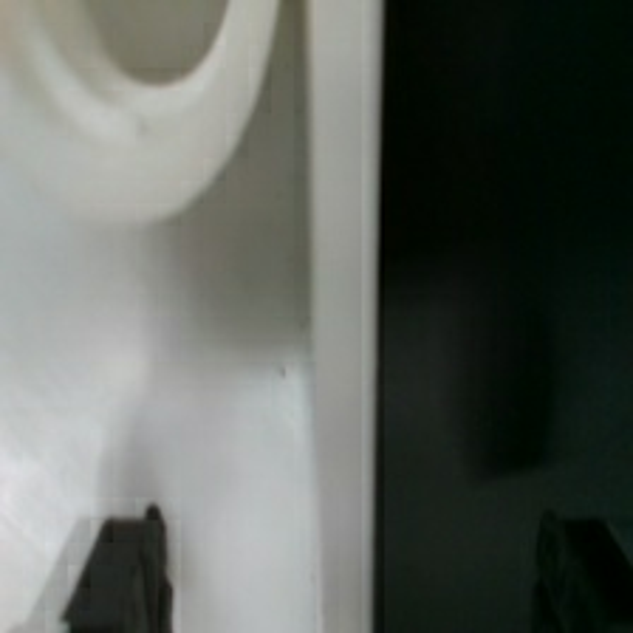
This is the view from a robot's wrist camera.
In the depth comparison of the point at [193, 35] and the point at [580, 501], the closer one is the point at [193, 35].
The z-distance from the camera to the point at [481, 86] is 8 cm.
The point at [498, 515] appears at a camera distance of 10 cm.
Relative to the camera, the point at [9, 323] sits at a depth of 8 cm.
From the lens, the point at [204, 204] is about 8 cm away.
